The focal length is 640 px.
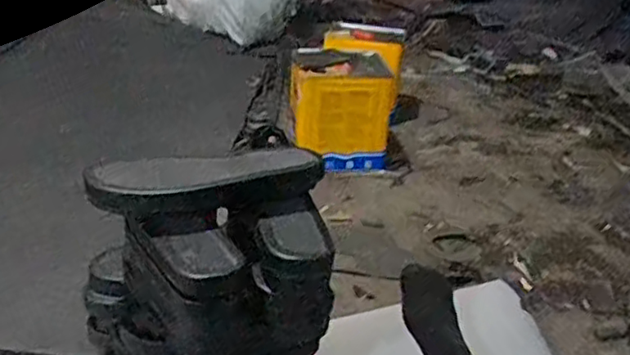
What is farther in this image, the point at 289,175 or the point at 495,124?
the point at 495,124

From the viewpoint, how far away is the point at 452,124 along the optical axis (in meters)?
1.866

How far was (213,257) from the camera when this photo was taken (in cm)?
60.0

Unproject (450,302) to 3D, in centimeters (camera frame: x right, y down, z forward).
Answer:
(18.7, 17.2, 88.5)

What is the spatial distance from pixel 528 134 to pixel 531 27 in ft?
3.264

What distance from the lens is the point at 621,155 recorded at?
190.9 centimetres

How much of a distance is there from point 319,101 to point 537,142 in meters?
0.643

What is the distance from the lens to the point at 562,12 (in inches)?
96.01

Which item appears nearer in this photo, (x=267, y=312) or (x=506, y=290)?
(x=267, y=312)

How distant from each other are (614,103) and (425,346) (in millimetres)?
1425

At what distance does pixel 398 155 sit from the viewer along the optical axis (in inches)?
66.04

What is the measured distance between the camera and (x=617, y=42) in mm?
2190

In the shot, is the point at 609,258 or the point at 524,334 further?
the point at 609,258

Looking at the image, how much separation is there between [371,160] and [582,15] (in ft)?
4.179

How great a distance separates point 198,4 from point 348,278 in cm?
157.3

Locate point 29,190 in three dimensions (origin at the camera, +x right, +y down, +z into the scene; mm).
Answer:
(-584, 28, 1312)

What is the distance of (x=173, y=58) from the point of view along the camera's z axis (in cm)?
253.2

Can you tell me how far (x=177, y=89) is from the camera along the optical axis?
2567 mm

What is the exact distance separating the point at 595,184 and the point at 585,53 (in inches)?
39.72

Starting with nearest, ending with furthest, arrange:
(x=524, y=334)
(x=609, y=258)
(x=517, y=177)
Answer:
(x=524, y=334) → (x=609, y=258) → (x=517, y=177)

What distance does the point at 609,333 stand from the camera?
3.528 ft

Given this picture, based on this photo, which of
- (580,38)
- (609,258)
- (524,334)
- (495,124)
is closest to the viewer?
(524,334)

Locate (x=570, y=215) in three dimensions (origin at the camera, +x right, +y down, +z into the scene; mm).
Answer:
(529, 79, 1328)
